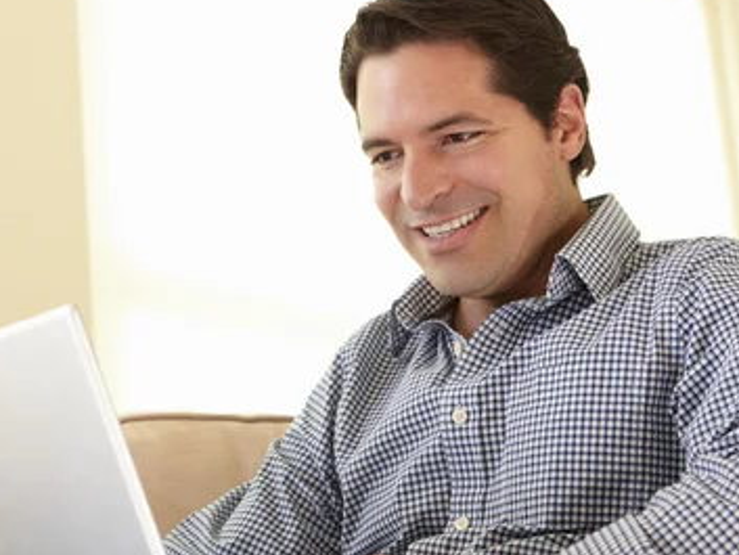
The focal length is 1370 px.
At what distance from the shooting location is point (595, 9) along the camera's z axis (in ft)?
12.8

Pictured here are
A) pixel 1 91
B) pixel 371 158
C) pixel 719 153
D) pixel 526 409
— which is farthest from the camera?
pixel 719 153

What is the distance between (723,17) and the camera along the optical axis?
4.37 metres

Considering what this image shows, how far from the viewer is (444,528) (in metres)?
1.44

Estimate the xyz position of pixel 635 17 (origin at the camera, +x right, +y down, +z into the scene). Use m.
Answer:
(0.78, -0.76, 4.07)

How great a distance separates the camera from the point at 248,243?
2.82m

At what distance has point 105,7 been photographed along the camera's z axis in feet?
8.71

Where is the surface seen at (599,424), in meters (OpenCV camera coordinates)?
(0.22, 0.14, 1.32)

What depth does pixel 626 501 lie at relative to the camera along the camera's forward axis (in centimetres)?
130

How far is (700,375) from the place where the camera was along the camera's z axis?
4.10ft

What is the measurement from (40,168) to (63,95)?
0.16 m

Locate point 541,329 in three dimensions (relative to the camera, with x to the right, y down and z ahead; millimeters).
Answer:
(180, 55, 1452)

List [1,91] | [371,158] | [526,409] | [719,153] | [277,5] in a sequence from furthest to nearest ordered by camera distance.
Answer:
[719,153] > [277,5] > [1,91] > [371,158] > [526,409]

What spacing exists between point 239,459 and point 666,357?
68 cm

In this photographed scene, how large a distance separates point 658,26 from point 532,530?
309 centimetres

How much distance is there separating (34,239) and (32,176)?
115 millimetres

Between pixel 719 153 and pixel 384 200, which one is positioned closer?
pixel 384 200

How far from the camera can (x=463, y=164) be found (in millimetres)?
1541

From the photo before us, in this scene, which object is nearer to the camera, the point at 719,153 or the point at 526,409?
the point at 526,409

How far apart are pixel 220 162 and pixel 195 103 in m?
0.13

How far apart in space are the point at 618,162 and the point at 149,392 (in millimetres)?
1742

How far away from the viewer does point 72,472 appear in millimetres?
967

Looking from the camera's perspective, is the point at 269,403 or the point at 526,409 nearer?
the point at 526,409
